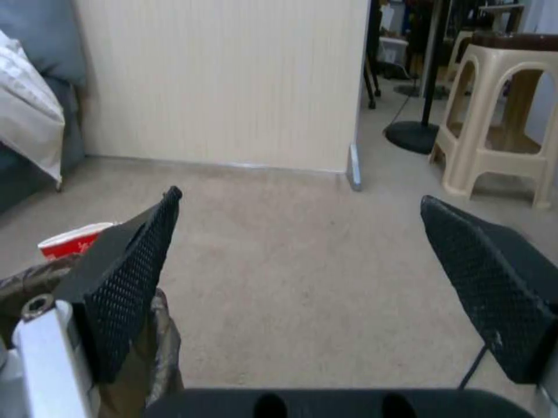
The point at 191,149 appears at a camera distance of 121.7 centimetres.
The point at 412,243 is at a depth of 85.4 centimetres.
Along the camera's viewing axis, the point at 102,78 is 113.8 centimetres out.
Out of the point at 68,182 and the point at 389,247, closest to the camera is the point at 389,247.
The camera sees the point at 114,110 at a depth of 118.0 centimetres.
